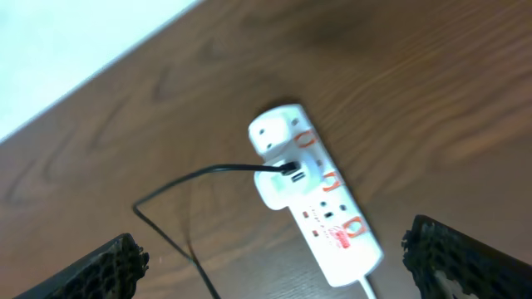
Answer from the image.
i need the depth for the white adapter at pixel column 309, row 190
(in centimetres) Number only.
27.6
Should the end effector go left or right so it's aligned with the white adapter at pixel column 309, row 190?
right
